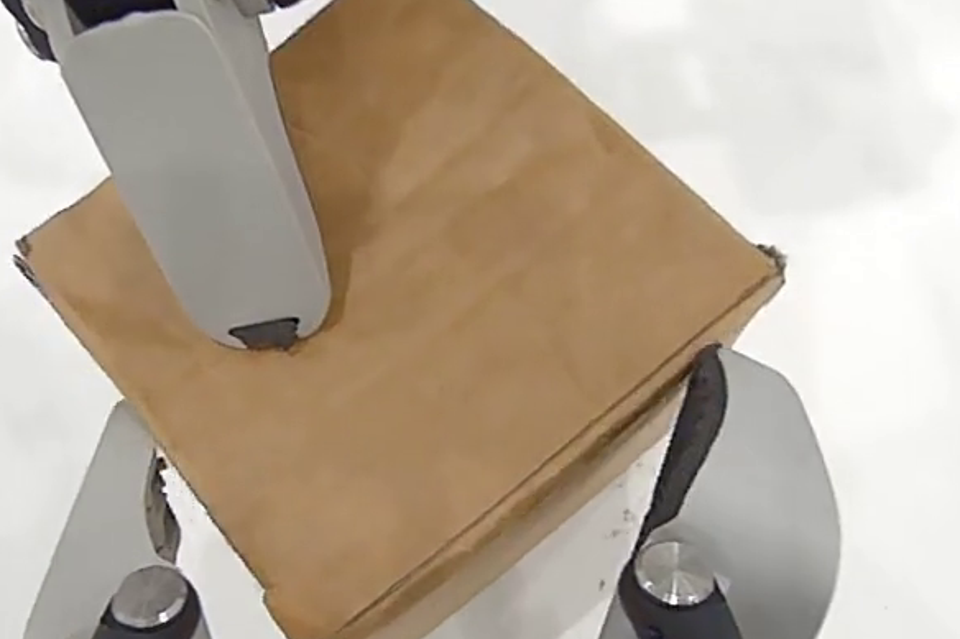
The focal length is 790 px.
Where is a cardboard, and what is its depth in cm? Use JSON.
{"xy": [528, 285], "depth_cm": 10.8}
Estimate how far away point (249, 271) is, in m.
0.11
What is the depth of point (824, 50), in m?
0.20
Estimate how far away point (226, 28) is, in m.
0.09
